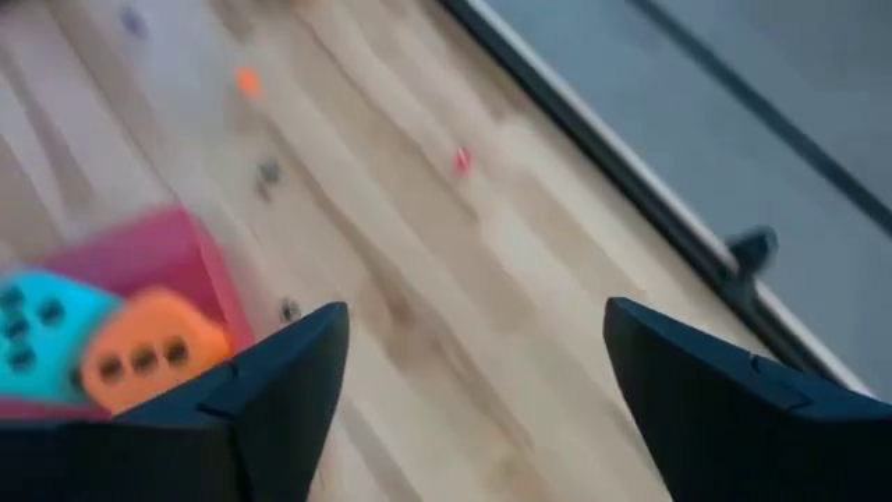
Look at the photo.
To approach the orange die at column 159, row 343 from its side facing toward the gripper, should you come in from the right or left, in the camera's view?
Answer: Right
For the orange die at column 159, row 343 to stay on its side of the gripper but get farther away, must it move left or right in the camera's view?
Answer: Left
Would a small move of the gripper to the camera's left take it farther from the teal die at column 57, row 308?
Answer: No
